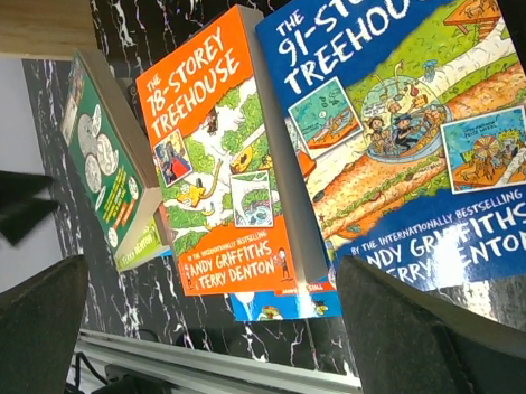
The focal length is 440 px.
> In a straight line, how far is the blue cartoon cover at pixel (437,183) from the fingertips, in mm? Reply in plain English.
Straight-line range from the fingertips to the blue cartoon cover at pixel (437,183): 154 mm.
